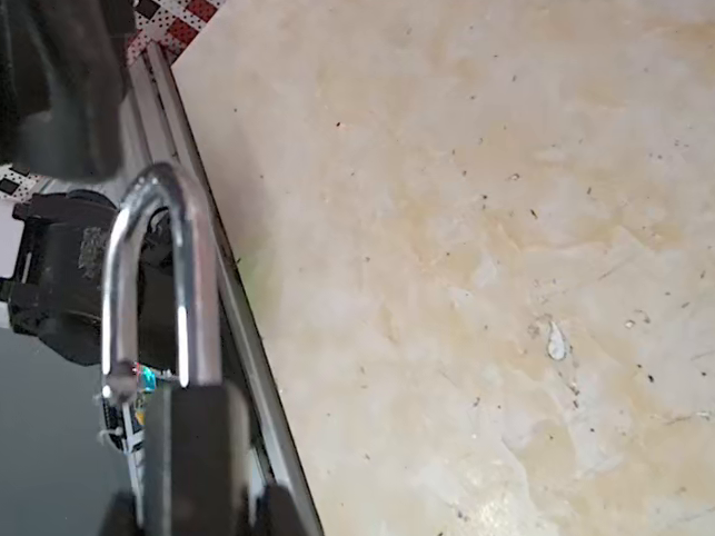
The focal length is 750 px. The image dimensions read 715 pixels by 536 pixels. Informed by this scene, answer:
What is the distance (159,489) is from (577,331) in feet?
1.047

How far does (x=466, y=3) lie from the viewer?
474 mm

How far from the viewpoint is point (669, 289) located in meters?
0.364

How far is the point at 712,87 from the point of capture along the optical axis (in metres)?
0.373

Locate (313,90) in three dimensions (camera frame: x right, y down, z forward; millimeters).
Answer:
(-33, -121, 541)

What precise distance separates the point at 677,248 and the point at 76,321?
30.3 centimetres

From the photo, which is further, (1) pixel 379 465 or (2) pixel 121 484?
(2) pixel 121 484

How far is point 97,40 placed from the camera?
0.286 ft

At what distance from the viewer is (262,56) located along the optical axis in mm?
589

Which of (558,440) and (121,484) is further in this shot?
(121,484)

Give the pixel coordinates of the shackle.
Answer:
(146, 260)

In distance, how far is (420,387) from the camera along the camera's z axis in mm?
423

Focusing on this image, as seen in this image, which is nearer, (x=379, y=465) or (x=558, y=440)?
(x=558, y=440)

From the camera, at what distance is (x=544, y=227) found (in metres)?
0.405

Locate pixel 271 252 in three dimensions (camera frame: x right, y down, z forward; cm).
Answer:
(-6.1, -1.1, 52.0)

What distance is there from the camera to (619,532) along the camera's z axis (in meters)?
0.352

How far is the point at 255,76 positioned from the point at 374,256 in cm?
20.5

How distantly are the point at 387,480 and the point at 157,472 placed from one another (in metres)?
0.345
